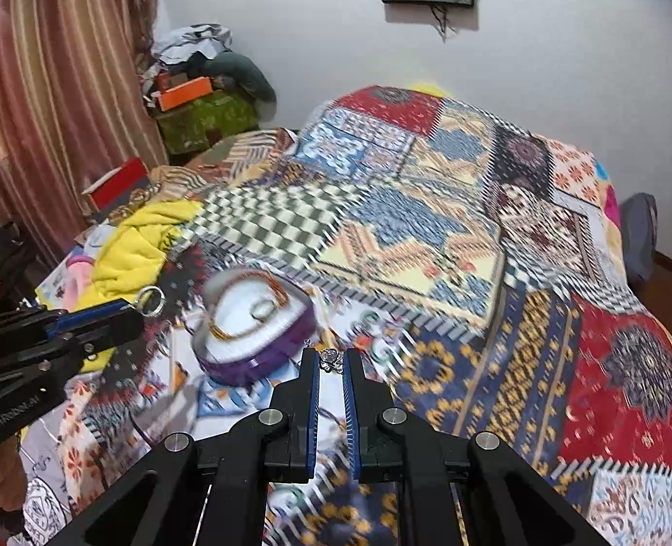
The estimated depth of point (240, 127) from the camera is 152 cm.
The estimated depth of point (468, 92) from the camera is 109 cm.
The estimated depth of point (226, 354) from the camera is 21 cm.
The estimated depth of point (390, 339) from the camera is 24 cm.
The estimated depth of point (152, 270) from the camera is 43 cm.
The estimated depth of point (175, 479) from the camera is 5 cm.
